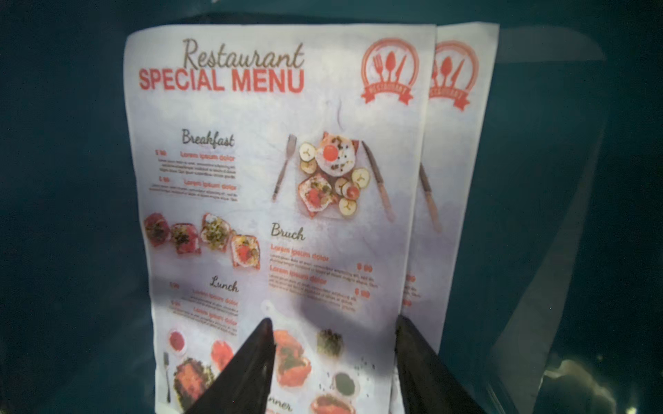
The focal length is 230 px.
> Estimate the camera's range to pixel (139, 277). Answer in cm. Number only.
12.1
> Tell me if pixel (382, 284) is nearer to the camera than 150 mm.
Yes
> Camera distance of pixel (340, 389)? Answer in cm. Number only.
10.7
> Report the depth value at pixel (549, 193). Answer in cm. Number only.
7.5
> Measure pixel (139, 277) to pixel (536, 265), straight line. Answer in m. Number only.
0.176
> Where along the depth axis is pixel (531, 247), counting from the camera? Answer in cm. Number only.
7.8
